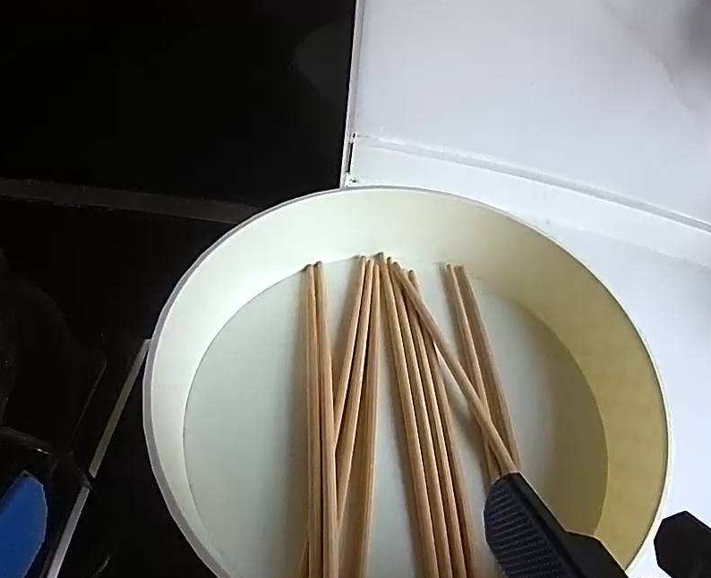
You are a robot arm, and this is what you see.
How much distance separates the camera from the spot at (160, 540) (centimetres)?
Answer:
27.0
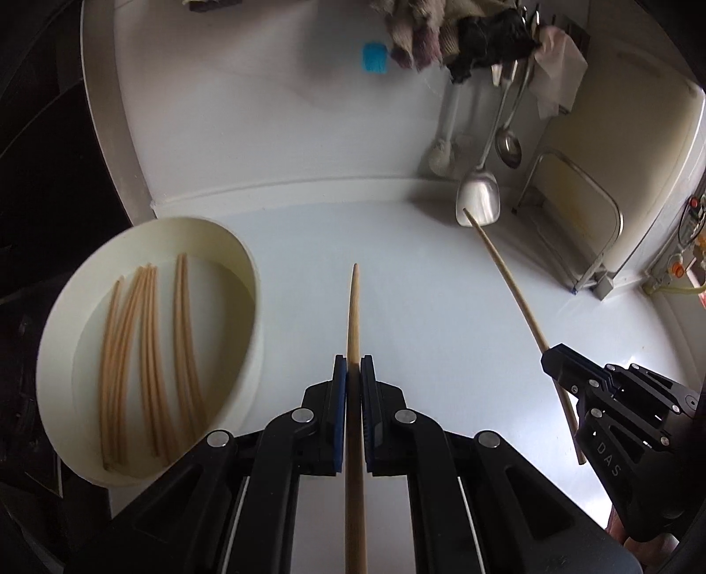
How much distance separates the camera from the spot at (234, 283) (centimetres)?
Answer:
27.7
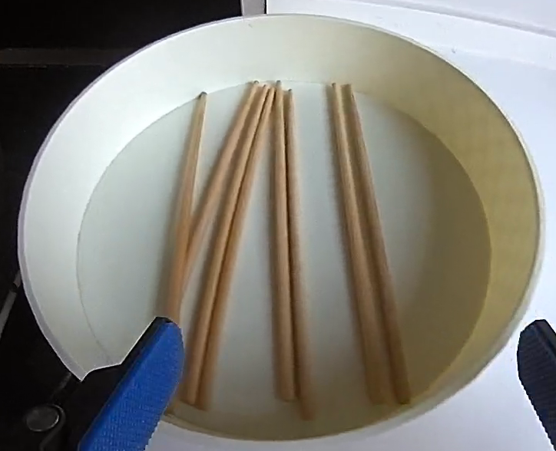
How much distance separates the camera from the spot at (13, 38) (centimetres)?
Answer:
43.6
